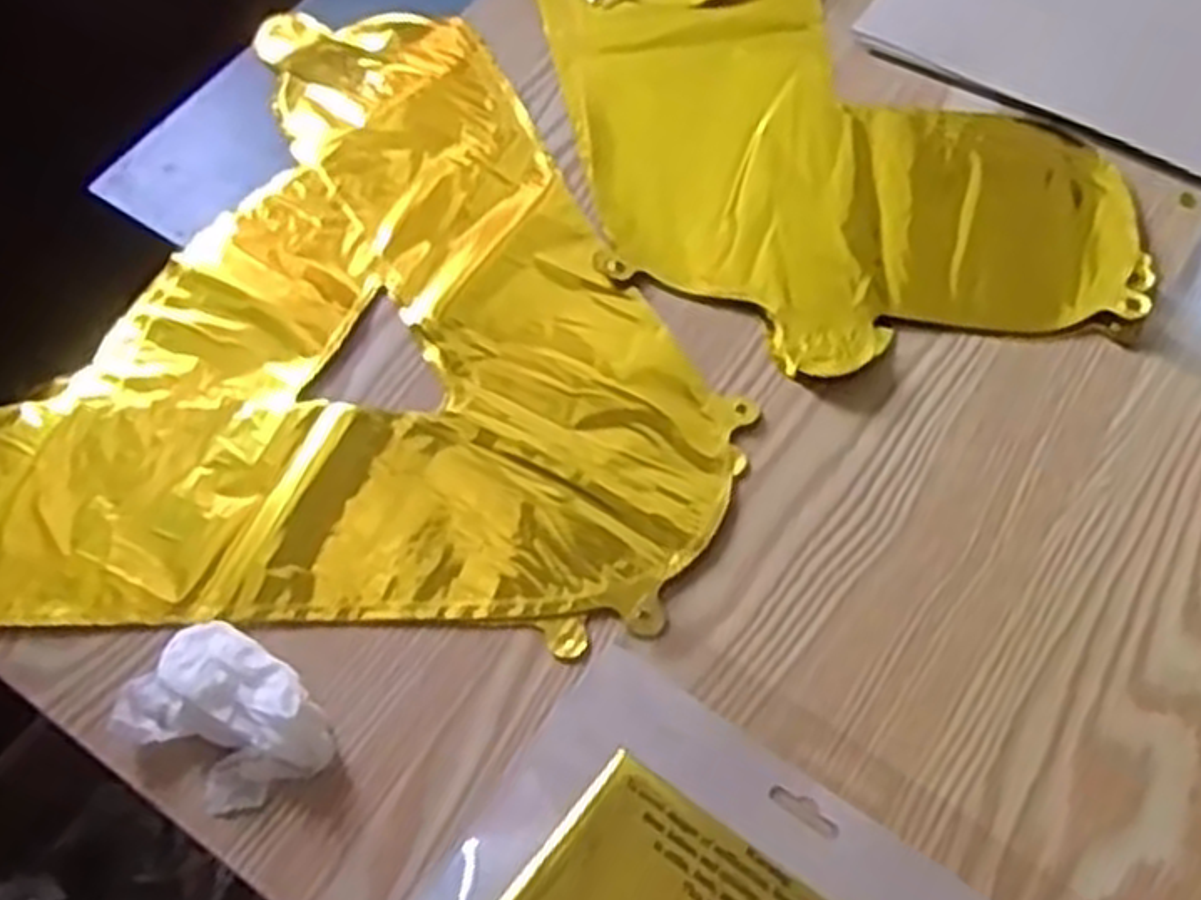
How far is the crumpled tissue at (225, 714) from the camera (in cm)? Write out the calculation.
Edges: (164, 645), (319, 773)
True size: about 7.7 cm
Size in pixels = sqrt((319 - 164)^2 + (773 - 645)^2) = 201 px
Focal length: about 1210 px
Distance = focal length * true size / size in pixels = 1210 * 7.7 / 201 = 46.4 cm
